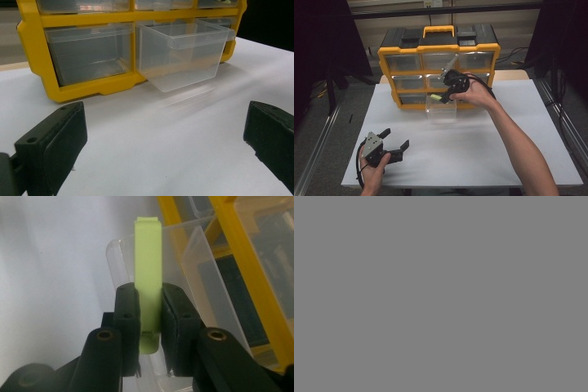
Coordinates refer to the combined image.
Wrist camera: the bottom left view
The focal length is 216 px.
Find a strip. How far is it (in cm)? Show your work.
Position in the image: (147, 275)
Endpoints: (135, 285), (161, 285)
Apparent span = 161 - 135 = 26 px
Physical span: about 1.1 cm
Distance from the camera = focal length * physical span / apparent span = 216 * 1.1 / 26 = 9.1 cm
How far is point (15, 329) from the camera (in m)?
0.250
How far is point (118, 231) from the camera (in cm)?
28.5
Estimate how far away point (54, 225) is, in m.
0.289
